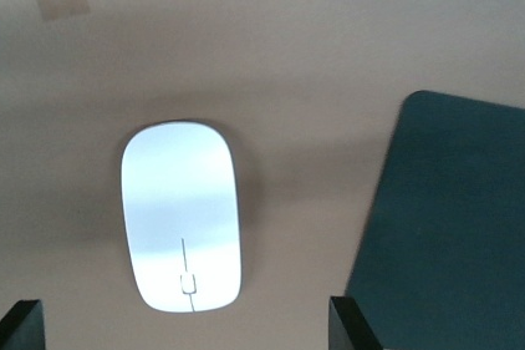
* **the mouse at (181, 233) from gripper fingertips (inches):** 3
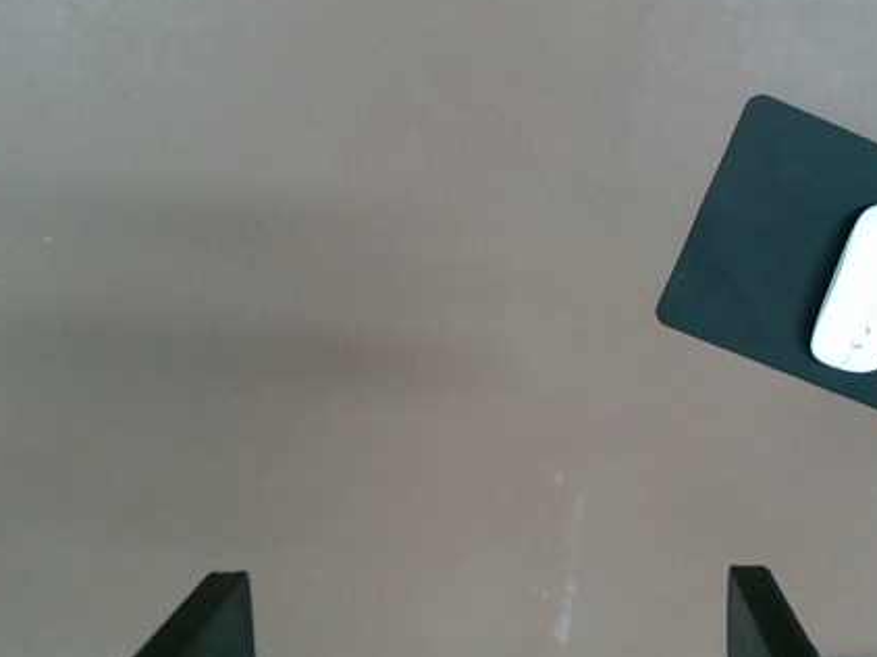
* **the white mouse at (873, 285) from gripper fingertips (inches):** 16
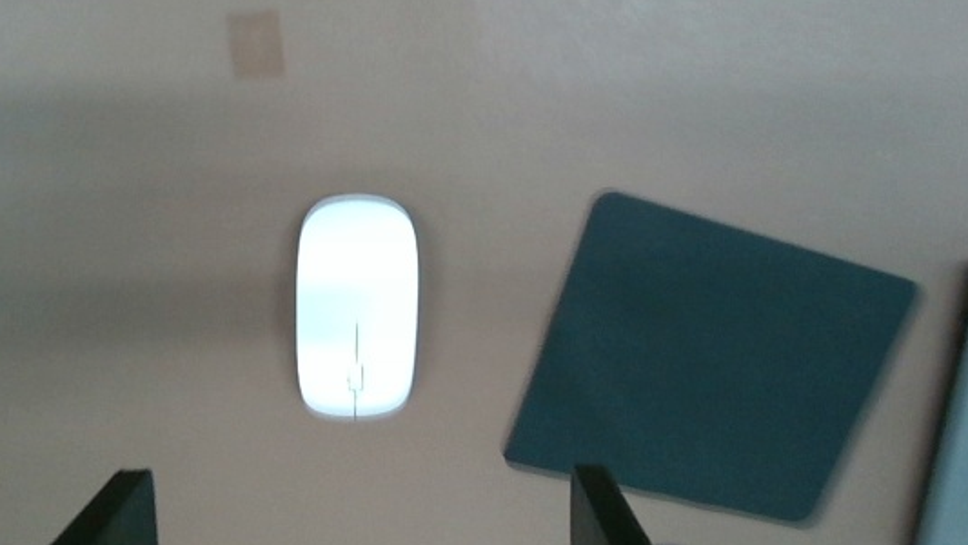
* **the mouse at (355, 333) from gripper fingertips (inches):** 7
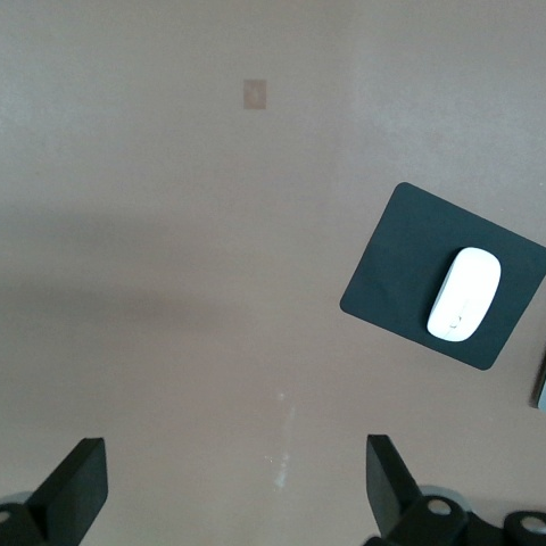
* **the white mouse at (464, 295) from gripper fingertips (inches):** 16
